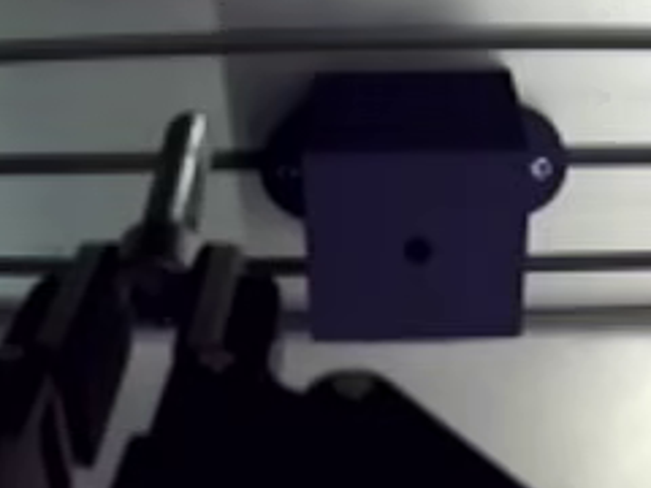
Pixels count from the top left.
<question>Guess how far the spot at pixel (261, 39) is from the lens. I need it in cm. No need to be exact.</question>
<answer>39 cm from the camera.</answer>
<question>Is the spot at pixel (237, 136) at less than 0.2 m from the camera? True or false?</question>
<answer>false</answer>
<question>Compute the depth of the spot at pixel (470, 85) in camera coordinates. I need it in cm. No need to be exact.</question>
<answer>Maybe 37 cm.</answer>
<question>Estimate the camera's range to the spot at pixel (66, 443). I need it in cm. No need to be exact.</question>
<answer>14 cm from the camera.</answer>
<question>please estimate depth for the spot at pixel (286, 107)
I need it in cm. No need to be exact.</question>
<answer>It's roughly 40 cm from the lens.</answer>
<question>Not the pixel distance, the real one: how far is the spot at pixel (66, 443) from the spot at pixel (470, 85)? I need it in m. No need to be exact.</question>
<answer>roughly 0.26 m</answer>
